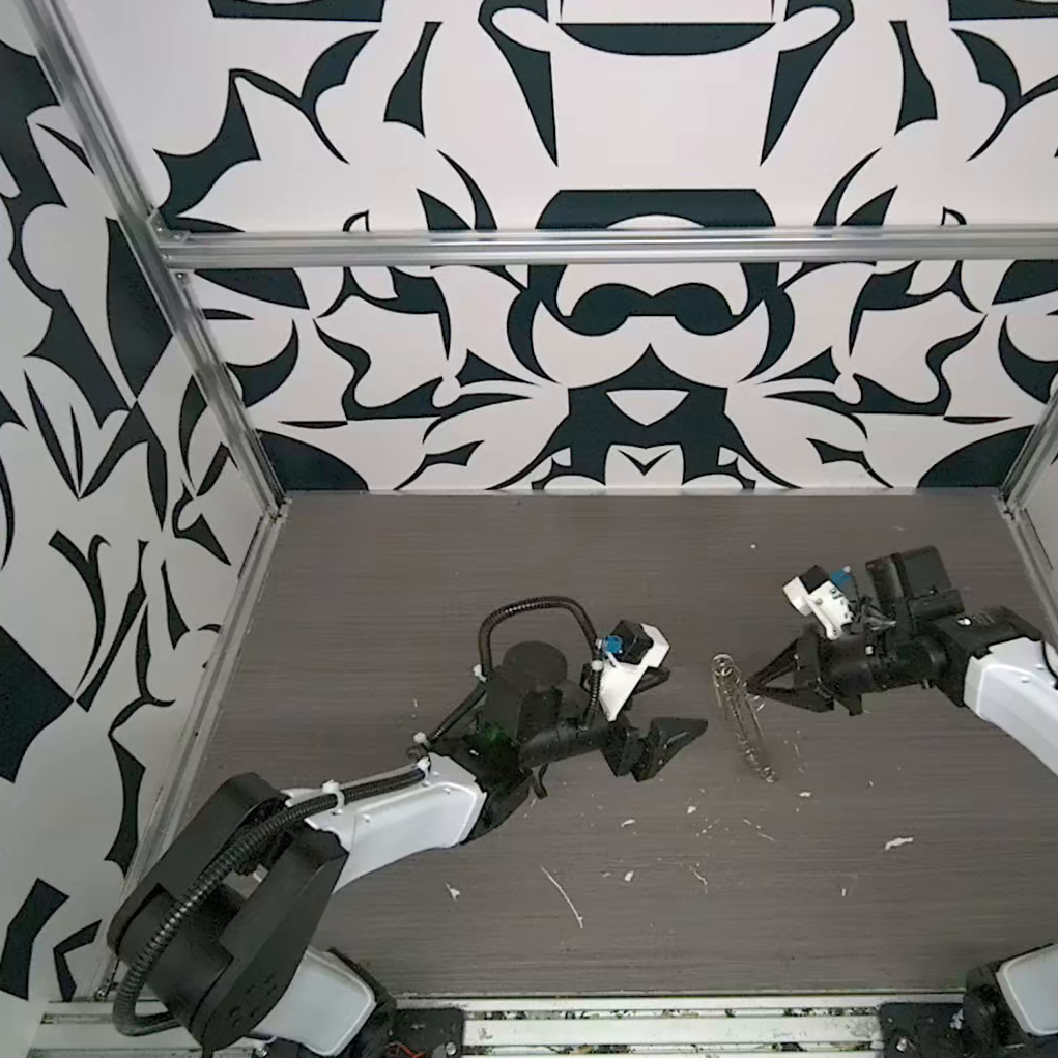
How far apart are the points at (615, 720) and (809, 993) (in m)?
0.34
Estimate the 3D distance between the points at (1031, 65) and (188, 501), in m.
1.11
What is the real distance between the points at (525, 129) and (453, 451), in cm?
48.7
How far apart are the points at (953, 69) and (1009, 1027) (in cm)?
91.8
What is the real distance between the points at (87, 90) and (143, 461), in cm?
39.1
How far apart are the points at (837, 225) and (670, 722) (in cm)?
63.5
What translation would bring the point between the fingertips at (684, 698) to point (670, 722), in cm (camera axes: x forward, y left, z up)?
-6.7, 1.9, -1.2
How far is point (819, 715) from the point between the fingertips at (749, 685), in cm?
7.7
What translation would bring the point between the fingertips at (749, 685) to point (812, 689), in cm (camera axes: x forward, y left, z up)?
-9.3, -4.2, 0.9
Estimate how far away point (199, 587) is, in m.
1.01
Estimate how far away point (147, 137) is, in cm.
86.4
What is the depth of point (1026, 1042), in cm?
64.3
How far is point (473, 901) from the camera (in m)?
0.85
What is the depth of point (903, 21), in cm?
78.2
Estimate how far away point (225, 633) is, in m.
1.13
